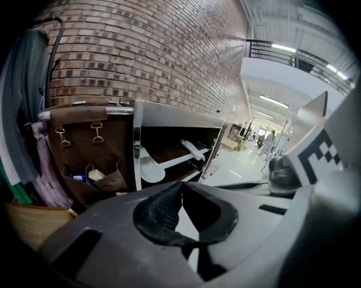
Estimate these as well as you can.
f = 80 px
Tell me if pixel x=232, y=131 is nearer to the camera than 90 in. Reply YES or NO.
NO
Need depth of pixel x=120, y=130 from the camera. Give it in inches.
9.2
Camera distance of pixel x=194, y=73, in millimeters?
858
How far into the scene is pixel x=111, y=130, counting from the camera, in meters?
0.210
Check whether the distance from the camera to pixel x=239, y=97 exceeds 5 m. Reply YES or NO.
NO
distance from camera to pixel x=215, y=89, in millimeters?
1283
